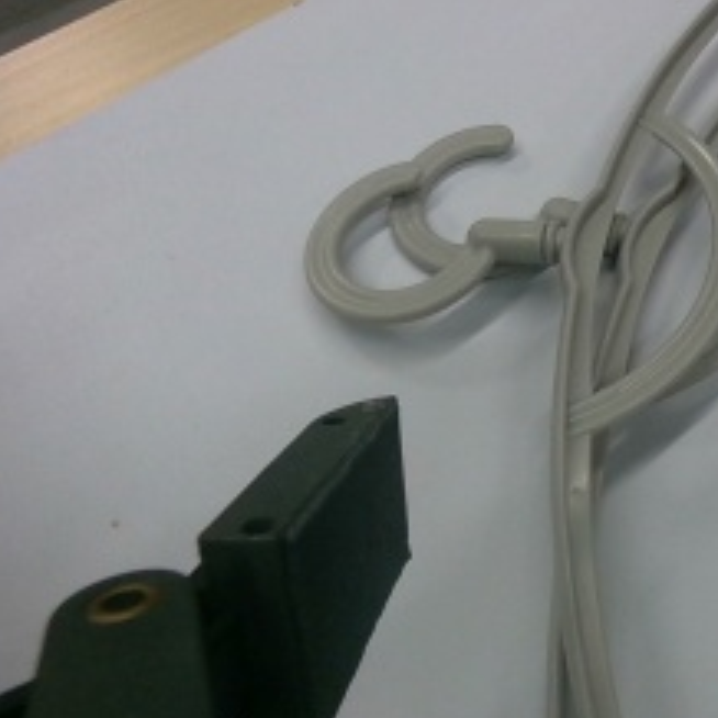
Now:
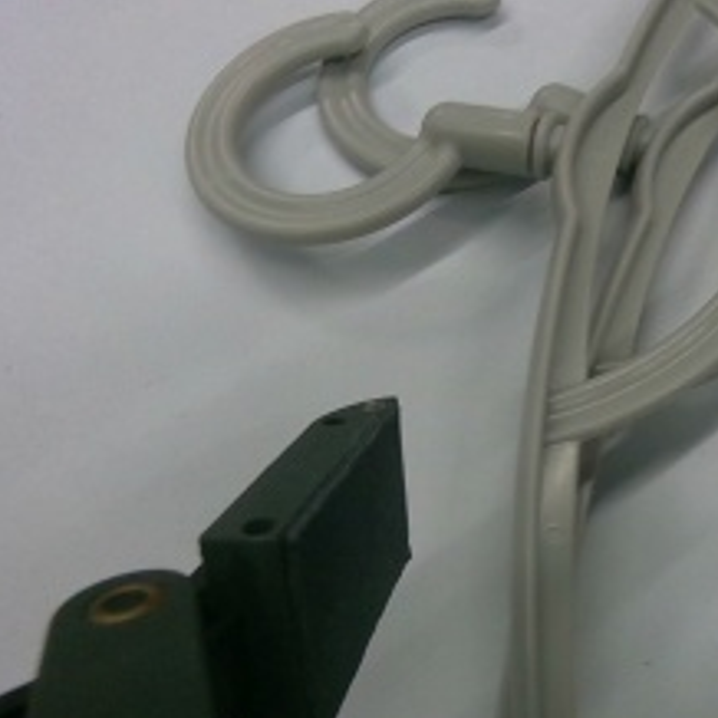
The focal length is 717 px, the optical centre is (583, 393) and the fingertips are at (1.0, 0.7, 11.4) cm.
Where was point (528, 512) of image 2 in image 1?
[559, 491]
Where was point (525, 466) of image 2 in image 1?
[555, 458]
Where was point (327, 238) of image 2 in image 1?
[404, 319]
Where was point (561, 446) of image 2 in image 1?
[578, 439]
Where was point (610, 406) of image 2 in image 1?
[612, 408]
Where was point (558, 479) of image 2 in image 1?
[578, 462]
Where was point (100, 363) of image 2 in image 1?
[257, 416]
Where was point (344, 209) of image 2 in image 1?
[415, 298]
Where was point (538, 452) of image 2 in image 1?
[563, 446]
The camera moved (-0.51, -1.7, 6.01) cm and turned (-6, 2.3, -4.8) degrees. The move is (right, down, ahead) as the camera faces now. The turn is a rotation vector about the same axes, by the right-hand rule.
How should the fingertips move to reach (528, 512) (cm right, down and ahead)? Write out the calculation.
Match in image 1: (559, 491)
Lens distortion: small
Corrected for the turn = (559, 491) rotated by (6, -2.3, 4.8) degrees = (526, 412)
Shift in y = 412 - 512 = -100 px
Pixels from centre = 412 - 393 = 19 px
Depth = (focal length · move down - pixels from centre · move ahead) / shift = (717 · (-1.7) - 19 · 6.01) / (-100) = (-1218.9 - 114.19) / (-100) = -1333.09 / (-100) = 13.3 cm
Right of the camera = (x - centre x) · depth / focal length = (528 - 583) · 13.3 / 717 = -1.0 cm
Down from the camera = (y - centre y) · depth / focal length = (512 - 393) · 13.3 / 717 = 2.2 cm
Offset = (right, down, depth) - fingertips = (-1.0, 2.2, 13.3) - (1.0, 0.7, 11.4) = (-2.0, 1.5, 1.9) cm
Between the fingers? no
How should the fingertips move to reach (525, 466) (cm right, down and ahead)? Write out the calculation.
Match in image 1: (555, 458)
Lens distortion: small
Corrected for the turn = (555, 458) rotated by (6, -2.3, 4.8) degrees = (524, 379)
Shift in y = 379 - 466 = -87 px
Pixels from centre = 379 - 393 = -14 px
Depth = (focal length · move down - pixels from centre · move ahead) / shift = (717 · (-1.7) - (-14) · 6.01) / (-87) = (-1218.9 - (-84.14)) / (-87) = -1134.76 / (-87) = 13.0 cm
Right of the camera = (x - centre x) · depth / focal length = (525 - 583) · 13.0 / 717 = -1.1 cm
Down from the camera = (y - centre y) · depth / focal length = (466 - 393) · 13.0 / 717 = 1.3 cm
Offset = (right, down, depth) - fingertips = (-1.1, 1.3, 13.0) - (1.0, 0.7, 11.4) = (-2.1, 0.6, 1.6) cm
Between the fingers? maybe
